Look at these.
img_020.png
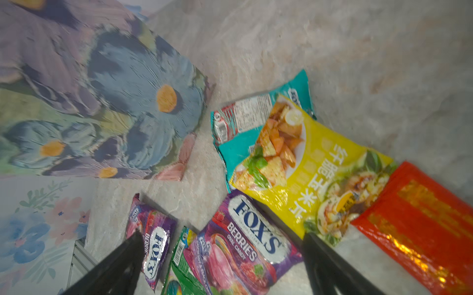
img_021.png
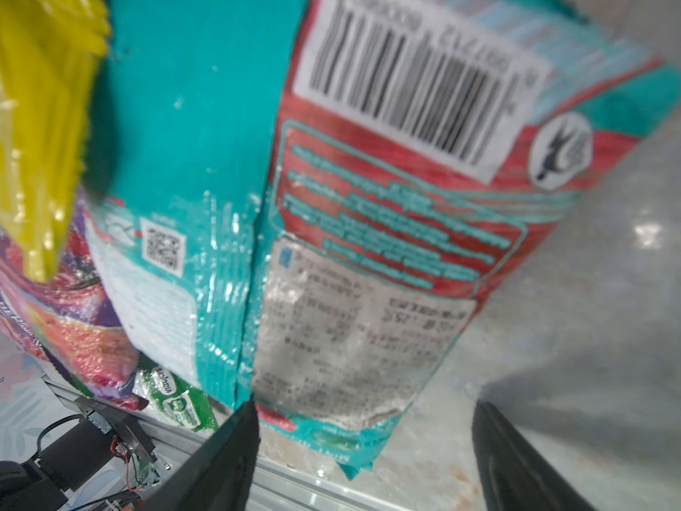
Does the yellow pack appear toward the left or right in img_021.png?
Left.
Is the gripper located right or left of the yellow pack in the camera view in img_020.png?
Left.
